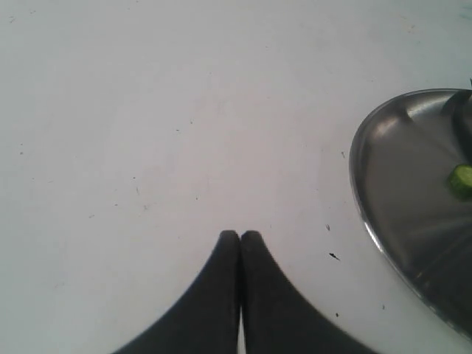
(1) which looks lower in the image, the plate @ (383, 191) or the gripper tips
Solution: the gripper tips
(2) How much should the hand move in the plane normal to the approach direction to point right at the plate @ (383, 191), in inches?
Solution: right: 4.4 inches, then down: 1.8 inches
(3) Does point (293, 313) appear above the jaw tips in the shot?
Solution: no
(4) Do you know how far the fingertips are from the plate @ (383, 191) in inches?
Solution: 7.6 inches
